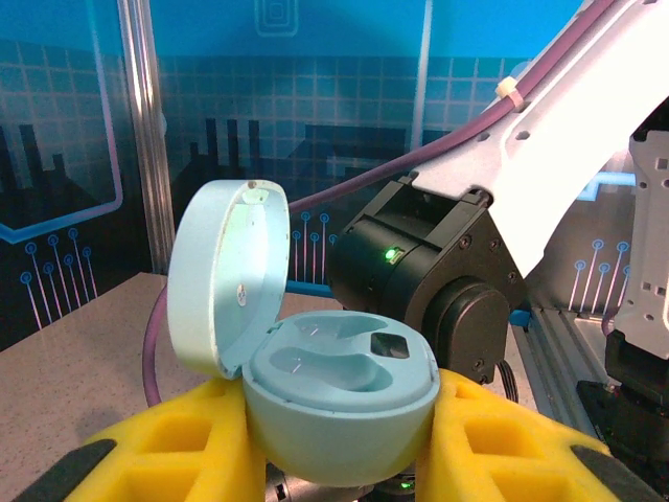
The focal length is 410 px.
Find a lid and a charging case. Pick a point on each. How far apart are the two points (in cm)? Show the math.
Lid: pixel (228, 266), depth ≈ 8.9 cm
Charging case: pixel (309, 386), depth ≈ 7.0 cm
Difference in the image plane ≈ 2.8 cm
Depth difference = 8.9 − 7.0 = 1.9 cm
Distance = √(difference in the image plane² + depth difference²) = √(2.8² + 1.9²) = 3.4 cm
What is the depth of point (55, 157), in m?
0.610
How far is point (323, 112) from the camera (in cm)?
69.5
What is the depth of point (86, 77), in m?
0.645
